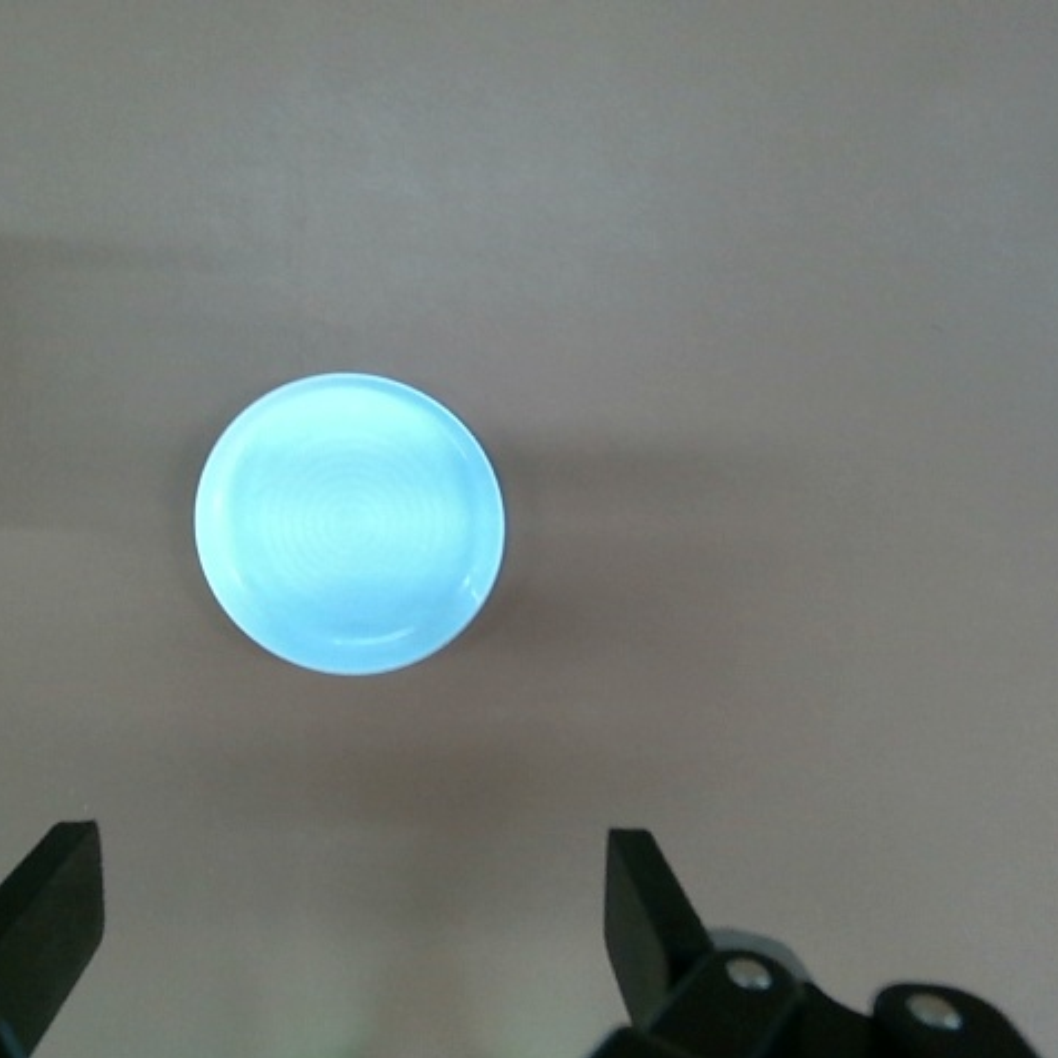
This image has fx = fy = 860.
How far does the plate at column 352, row 527 lie from the point of view of this shot in centimetres? approximately 53.0 centimetres
Give your best guess for how wide the plate at column 352, row 527 is. In centimetres, please. approximately 18.6 centimetres
